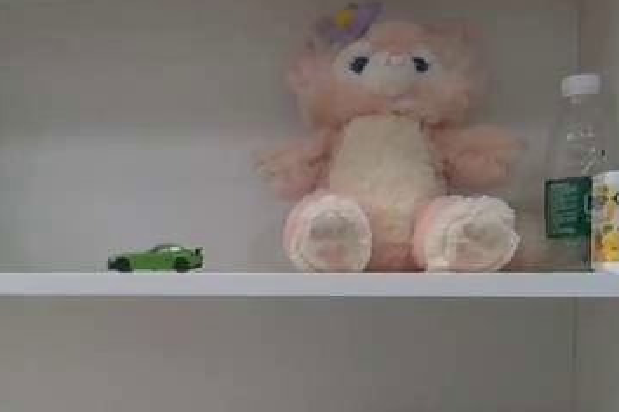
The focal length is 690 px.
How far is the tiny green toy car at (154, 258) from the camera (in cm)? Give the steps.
Actual size ≈ 7.8 cm
Opposite edges: (110, 258), (202, 258)
Apparent size = 202 - 110 = 92 px
Distance = focal length * actual size / apparent size = 690 * 7.8 / 92 = 58.5 cm
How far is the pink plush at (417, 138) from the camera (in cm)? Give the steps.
Actual size ≈ 18.8 cm
Opposite edges: (306, 138), (513, 138)
Apparent size = 513 - 306 = 207 px
Distance = focal length * actual size / apparent size = 690 * 18.8 / 207 = 62.7 cm
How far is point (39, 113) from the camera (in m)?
0.818
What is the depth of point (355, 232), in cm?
54.7
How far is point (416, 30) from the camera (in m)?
0.646
